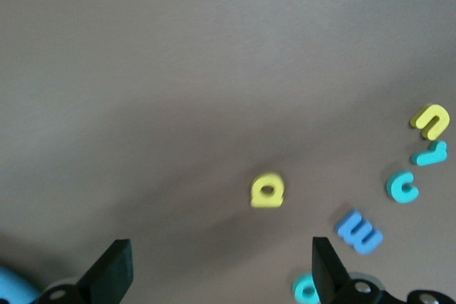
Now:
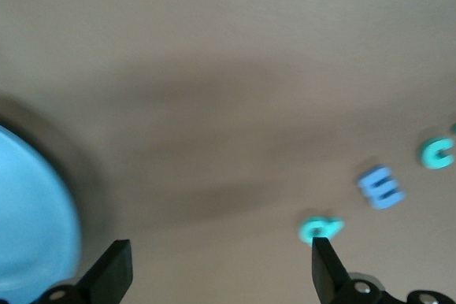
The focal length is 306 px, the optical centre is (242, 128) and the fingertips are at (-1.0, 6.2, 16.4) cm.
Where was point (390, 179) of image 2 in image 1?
[366, 222]
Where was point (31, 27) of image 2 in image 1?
out of view
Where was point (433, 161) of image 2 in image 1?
[402, 195]
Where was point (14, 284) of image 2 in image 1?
out of view
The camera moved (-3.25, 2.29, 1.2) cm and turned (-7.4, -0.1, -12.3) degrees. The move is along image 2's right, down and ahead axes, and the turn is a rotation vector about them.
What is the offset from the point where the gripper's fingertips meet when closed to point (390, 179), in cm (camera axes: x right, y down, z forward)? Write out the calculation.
Match in image 1: (366, 222)
Lens distortion: small
With the camera's turn undone = (366, 222) rotated by (7.4, 0.1, 12.3) degrees = (344, 204)
Disparity in x = 344 - 390 = -46 px
Pixels from centre = 344 - 242 = 102 px
Depth = (focal length * move right - pixels from centre * move ahead) / disparity = (306 * (-3.25) - 102 * 1.2) / (-46) = (-994.5 - 122.4) / (-46) = -1116.9 / (-46) = 24.3 cm
Right of the camera = (x - centre x) * depth / focal length = (390 - 242) * 24.3 / 306 = 11.8 cm
Down from the camera = (y - centre y) * depth / focal length = (179 - 128) * 24.3 / 306 = 4.0 cm
Offset = (right, down, depth) - fingertips = (11.8, 4.0, 24.3) - (-1.0, 6.2, 16.4) = (12.8, -2.2, 7.9) cm
Would closing now pinch that exact spot? no
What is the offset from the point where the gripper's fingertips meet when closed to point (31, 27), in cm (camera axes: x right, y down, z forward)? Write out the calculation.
Match in image 1: out of view, so can't triangulate
Depth ≈ 20.7 cm
Right of the camera = (x - centre x) * depth / focal length = (31 - 242) * 20.7 / 306 = -14.3 cm
Down from the camera = (y - centre y) * depth / focal length = (27 - 128) * 20.7 / 306 = -6.8 cm
Offset = (right, down, depth) - fingertips = (-14.3, -6.8, 20.7) - (-1.0, 6.2, 16.4) = (-13.3, -13.0, 4.3) cm
Would closing now pinch that exact spot? no
